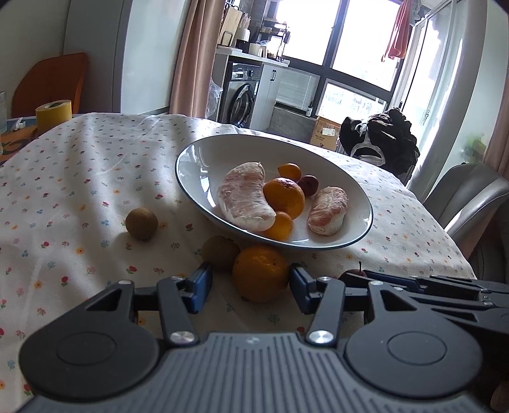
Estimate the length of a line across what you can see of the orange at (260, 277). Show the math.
Physical size ~ 3.8 cm
Edge pixels: (260, 244), (260, 302)
Size in pixels = 302 - 244 = 58 px
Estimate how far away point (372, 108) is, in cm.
227.1
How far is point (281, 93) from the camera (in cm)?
256.2
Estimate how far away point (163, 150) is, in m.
0.305
